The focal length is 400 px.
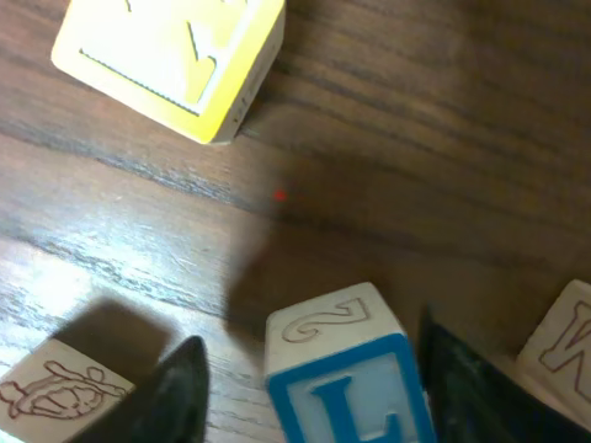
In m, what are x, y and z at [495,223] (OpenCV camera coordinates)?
(0.056, 0.001, 0.111)

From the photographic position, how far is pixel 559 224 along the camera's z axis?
11.2 cm

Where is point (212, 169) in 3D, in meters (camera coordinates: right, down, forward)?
(-0.021, -0.013, 0.103)

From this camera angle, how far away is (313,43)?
0.10 m

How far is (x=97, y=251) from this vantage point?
10.5cm

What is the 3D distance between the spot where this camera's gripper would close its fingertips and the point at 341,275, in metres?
0.03

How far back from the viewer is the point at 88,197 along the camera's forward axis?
10.3 centimetres

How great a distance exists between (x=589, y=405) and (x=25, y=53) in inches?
6.12

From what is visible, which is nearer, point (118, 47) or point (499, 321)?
point (118, 47)

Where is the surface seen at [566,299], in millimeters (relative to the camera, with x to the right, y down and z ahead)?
(77, 22, 111)

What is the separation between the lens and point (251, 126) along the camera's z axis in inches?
4.02

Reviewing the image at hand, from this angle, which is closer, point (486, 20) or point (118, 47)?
point (118, 47)

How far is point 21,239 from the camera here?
103mm

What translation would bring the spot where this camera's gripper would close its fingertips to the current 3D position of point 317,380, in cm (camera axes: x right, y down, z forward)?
(0.2, -0.2, -1.4)

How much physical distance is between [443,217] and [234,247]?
0.190 ft

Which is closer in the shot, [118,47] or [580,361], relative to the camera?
[118,47]

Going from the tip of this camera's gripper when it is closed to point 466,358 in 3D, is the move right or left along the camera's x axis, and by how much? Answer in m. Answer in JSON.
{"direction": "right", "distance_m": 0.030}

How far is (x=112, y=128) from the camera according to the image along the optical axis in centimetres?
10.0

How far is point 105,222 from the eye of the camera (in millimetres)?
104

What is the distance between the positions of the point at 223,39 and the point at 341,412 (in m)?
0.07

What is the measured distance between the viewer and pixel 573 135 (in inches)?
4.24

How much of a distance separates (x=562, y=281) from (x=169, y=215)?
4.47 inches

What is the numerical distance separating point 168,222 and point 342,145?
1.96 inches

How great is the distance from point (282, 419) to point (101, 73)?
74mm

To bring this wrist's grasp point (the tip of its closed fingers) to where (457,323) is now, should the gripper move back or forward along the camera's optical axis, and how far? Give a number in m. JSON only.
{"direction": "forward", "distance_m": 0.020}
